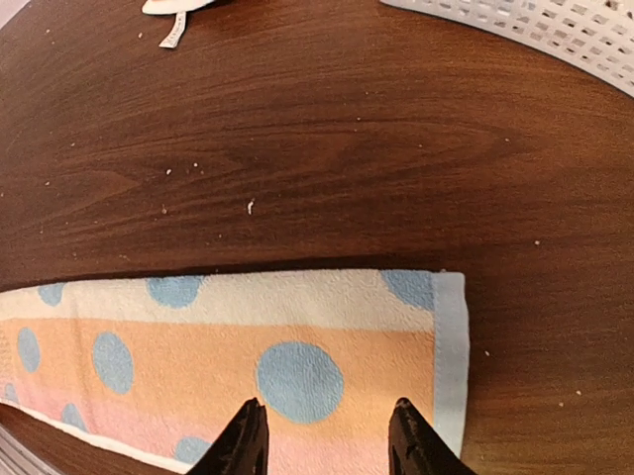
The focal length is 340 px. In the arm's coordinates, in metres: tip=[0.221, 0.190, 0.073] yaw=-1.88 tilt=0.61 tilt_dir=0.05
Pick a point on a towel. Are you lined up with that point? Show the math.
Towel: pixel (140, 366)
Going straight down, the gripper lands at: (357, 369)
Gap right in the picture: about -0.137 m
Gap up in the picture: about -0.013 m
Picture right, in the arm's axes = (cos(yaw), sin(yaw)) = (cos(-1.88), sin(-1.88)) = (-0.304, -0.953)
Picture up, in the arm's axes = (-sin(yaw), cos(yaw)) = (0.953, -0.304)
Move = gap right * picture right + gap up * picture up = -0.137 * (-0.304, -0.953) + (-0.013) * (0.953, -0.304) = (0.029, 0.135) m
Goal = tip + move = (0.221, 0.190) + (0.029, 0.135) = (0.250, 0.325) m
Distance to move = sqrt(0.029^2 + 0.135^2) = 0.138 m
Lined up (within 0.02 m)? 0.138 >= 0.02, so no
